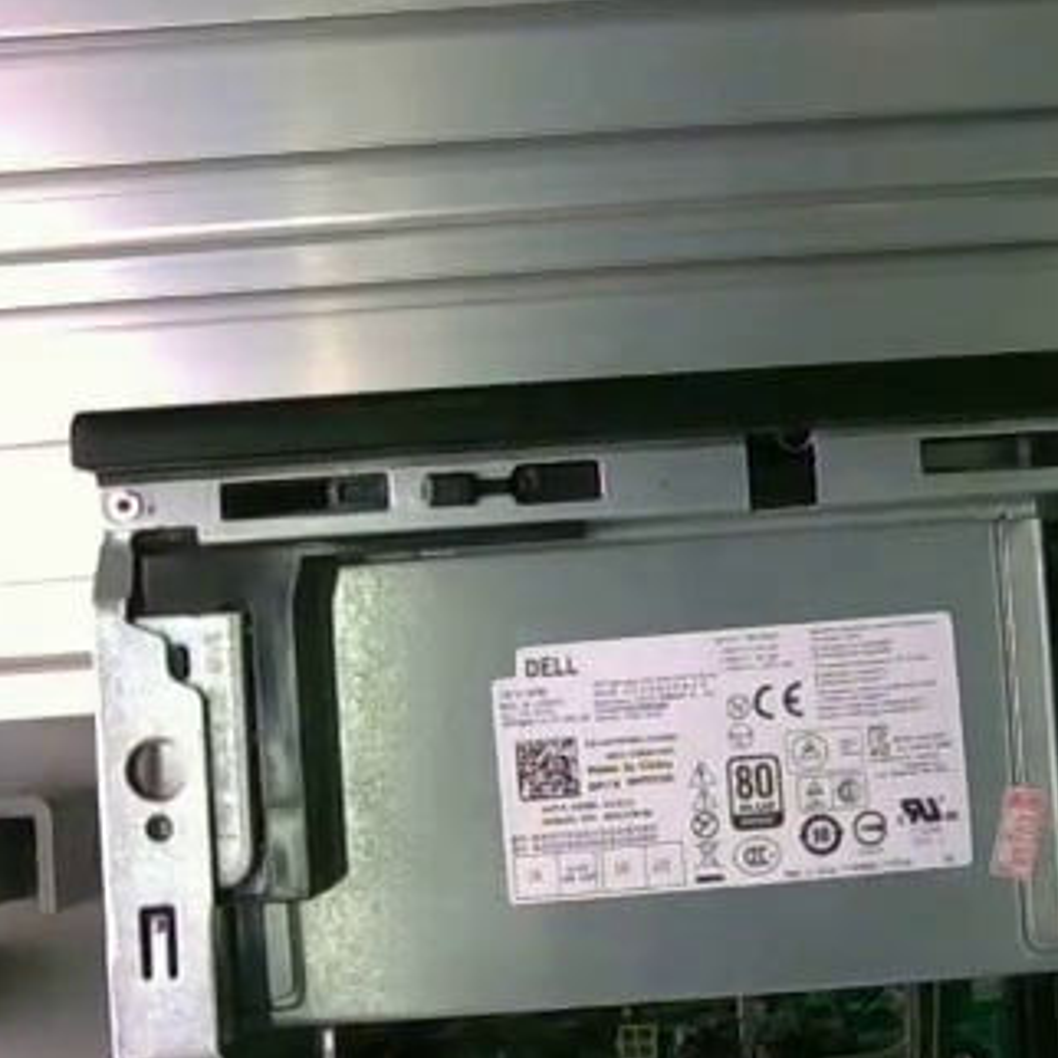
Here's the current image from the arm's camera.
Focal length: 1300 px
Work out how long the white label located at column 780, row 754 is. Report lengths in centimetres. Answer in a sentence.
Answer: Measured along its longest side, the white label located at column 780, row 754 is about 7.6 cm.
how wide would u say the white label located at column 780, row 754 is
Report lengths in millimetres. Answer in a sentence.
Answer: The real width of the white label located at column 780, row 754 is roughly 42 mm.
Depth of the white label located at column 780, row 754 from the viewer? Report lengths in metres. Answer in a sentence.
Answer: The distance between the lens and the white label located at column 780, row 754 is 0.216 m.
